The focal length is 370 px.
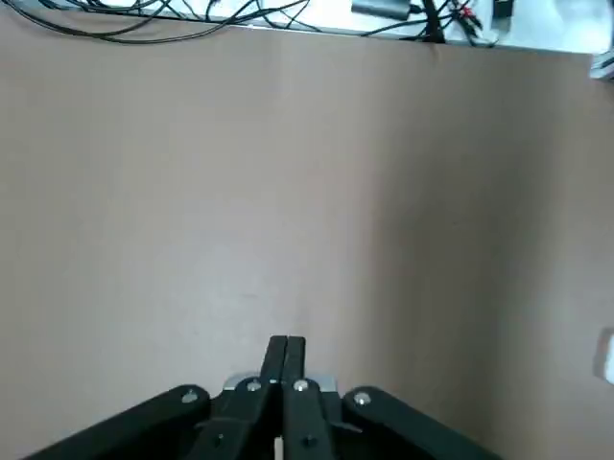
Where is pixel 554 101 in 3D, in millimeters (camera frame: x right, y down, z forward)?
(417, -228, 624)

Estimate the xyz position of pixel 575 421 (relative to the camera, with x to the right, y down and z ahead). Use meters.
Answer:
(0.452, 0.316, 0.627)

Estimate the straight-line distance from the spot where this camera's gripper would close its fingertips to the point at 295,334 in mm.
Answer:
493

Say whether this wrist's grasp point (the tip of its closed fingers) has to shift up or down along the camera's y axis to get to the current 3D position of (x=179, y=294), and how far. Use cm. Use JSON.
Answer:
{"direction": "down", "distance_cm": 5.1}

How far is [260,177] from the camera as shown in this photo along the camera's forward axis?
633 millimetres

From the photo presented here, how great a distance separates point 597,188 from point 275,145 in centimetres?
54.9

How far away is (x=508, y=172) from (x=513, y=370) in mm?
338

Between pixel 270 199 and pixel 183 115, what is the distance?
20.8 cm

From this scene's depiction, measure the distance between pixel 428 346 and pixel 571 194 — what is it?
1.162 ft

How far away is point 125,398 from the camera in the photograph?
25.21 inches

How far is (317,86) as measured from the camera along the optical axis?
0.631m

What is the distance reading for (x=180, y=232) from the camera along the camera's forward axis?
63.6 cm

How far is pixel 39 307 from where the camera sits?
0.641 metres

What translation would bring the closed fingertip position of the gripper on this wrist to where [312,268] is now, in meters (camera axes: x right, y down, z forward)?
(0.014, 0.006, 0.477)

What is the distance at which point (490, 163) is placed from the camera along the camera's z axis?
62.7 cm

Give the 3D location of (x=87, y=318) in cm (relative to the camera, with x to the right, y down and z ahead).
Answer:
(-38.3, 14.5, 64.0)

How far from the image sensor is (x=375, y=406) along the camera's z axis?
0.097 m

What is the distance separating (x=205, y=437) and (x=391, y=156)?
60.1cm

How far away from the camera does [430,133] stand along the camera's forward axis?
62.9cm

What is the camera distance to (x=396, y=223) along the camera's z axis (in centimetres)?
63.0

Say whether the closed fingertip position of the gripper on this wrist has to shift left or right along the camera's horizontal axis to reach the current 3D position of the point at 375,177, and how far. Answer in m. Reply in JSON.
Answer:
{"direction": "right", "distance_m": 0.121}

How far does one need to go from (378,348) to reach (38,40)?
2.587 feet
